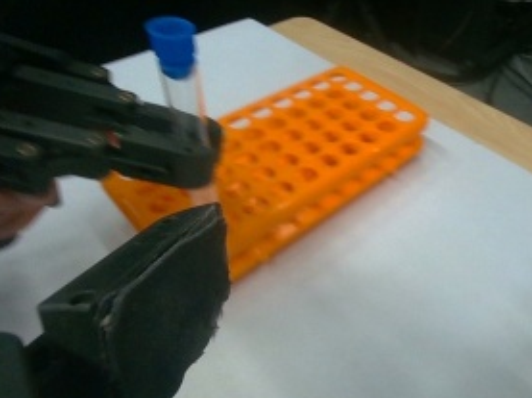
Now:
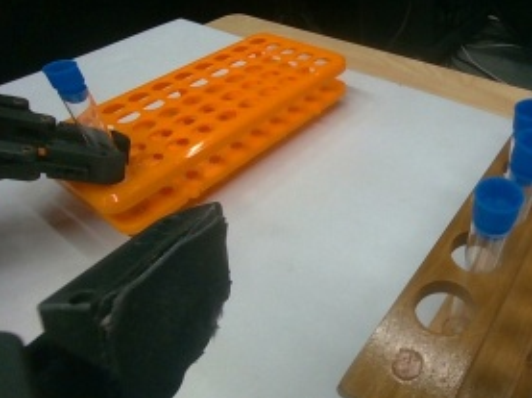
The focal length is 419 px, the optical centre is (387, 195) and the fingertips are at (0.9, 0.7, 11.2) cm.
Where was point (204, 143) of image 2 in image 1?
[287, 204]
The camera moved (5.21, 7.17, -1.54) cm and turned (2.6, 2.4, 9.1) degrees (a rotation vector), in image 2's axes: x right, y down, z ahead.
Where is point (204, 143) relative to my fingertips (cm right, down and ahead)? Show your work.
Same point in image 1: (287, 204)
Lens distortion: small
Without the rotation = (287, 204) rotated by (-2.6, -2.4, -9.1) degrees = (272, 241)
Shift in y = 241 - 143 = 98 px
Pixels from centre = 241 - 195 = 46 px
Depth = (focal length * move down - pixels from centre * move ahead) / shift = (419 * 7.17 - 46 * (-1.54)) / 98 = (3004.23 - (-70.84)) / 98 = 3075.07 / 98 = 31.4 cm
Right of the camera = (x - centre x) * depth / focal length = (204 - 387) * 31.4 / 419 = -13.7 cm
Down from the camera = (y - centre y) * depth / focal length = (143 - 195) * 31.4 / 419 = -3.9 cm
From the fingertips = (right, down, depth) - fingertips = (-13.7, -3.9, 31.4) - (0.9, 0.7, 11.2) = (-14.6, -4.6, 20.2) cm
Between the fingers? no
